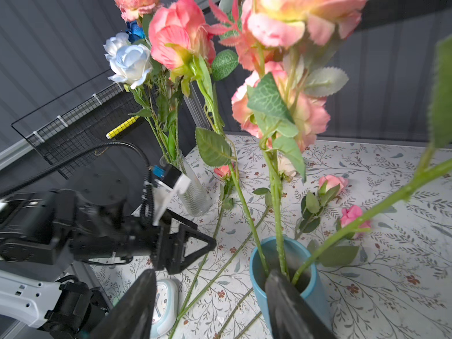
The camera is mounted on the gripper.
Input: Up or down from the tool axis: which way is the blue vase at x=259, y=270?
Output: Down
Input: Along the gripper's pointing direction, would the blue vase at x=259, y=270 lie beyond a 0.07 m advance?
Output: Yes
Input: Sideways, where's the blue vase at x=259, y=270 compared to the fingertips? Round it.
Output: Right by 6 cm
